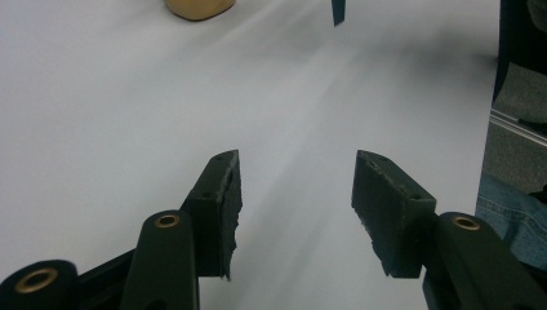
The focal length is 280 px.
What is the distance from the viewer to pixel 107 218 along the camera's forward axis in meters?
0.178

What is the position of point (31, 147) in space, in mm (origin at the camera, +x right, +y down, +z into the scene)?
(-173, -5, 199)

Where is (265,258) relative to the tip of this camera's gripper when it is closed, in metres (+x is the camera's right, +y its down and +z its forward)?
(-0.015, 0.057, 0.061)

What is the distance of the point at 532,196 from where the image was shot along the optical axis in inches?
12.38

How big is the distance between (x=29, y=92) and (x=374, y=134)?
287mm

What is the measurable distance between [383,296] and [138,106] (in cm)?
22.5

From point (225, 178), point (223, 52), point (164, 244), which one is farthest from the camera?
point (223, 52)

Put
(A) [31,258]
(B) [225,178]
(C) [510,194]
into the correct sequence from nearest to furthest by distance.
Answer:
(B) [225,178] → (A) [31,258] → (C) [510,194]

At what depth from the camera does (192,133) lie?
0.220m

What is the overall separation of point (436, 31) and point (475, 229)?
0.353 meters

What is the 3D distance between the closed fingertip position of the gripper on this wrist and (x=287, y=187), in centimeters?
9.1

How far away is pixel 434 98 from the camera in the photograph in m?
0.272

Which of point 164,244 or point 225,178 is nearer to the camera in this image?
point 164,244

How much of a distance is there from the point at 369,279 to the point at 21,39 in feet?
1.166

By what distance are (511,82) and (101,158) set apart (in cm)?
140.7

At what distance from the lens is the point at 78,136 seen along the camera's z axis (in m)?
0.208

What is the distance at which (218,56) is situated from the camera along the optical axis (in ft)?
0.893

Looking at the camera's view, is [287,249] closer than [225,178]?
No

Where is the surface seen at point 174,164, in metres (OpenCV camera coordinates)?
(-0.072, 0.007, 0.204)

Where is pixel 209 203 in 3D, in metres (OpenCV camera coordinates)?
(-0.017, 0.013, 0.074)

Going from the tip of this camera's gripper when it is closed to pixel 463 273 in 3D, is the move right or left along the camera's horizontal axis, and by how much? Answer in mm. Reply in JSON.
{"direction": "right", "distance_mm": 28}

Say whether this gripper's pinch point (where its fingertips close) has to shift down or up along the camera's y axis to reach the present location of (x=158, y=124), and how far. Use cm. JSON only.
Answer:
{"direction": "up", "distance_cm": 3.2}

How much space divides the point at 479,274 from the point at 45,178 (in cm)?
23.5

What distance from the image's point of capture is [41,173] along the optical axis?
189mm

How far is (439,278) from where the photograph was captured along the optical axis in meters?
0.066

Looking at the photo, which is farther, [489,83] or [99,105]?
[489,83]

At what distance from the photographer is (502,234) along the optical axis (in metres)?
0.288
